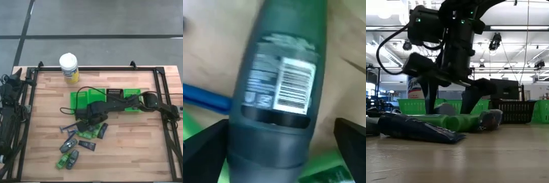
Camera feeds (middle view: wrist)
- How far are the gripper fingertips from the dark grey plastic tube at x=278, y=94?
A) 0.8 inches
B) 1.6 inches
- B) 1.6 inches
